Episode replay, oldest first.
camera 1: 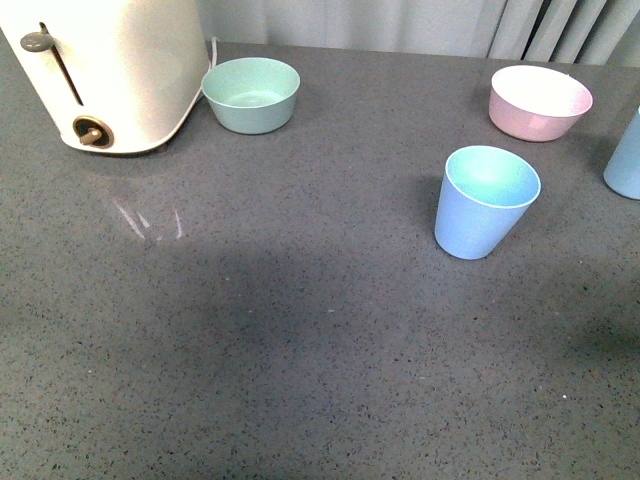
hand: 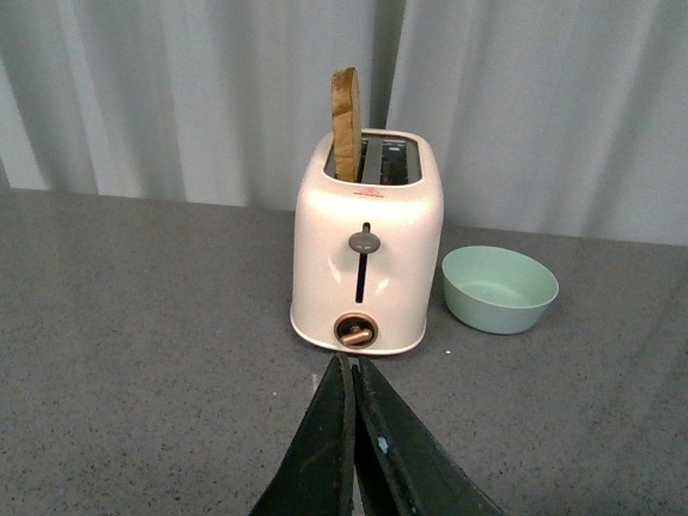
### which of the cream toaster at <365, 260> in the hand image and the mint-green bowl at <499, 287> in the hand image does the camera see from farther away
The mint-green bowl.

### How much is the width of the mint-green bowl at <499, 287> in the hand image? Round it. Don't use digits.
Eleven centimetres.

